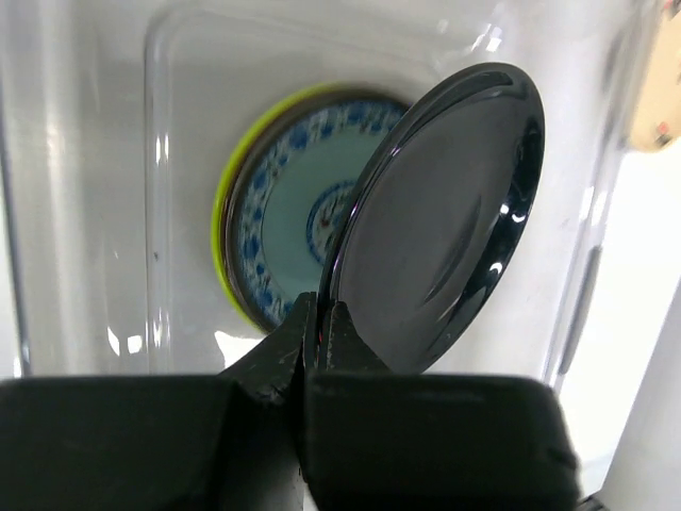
camera range to pixel (x=243, y=46): 8 inches
camera range to pixel (x=306, y=124): 9 inches
camera range to pixel (x=82, y=81): 7 inches
camera range to pixel (x=399, y=252): 7 inches
camera range to pixel (x=139, y=246): 8 inches
camera range to pixel (x=487, y=211): 8 inches
pixel (x=583, y=289) z-depth: 17 inches
Euclidean distance pixel (x=139, y=246) to pixel (x=82, y=81): 3 inches
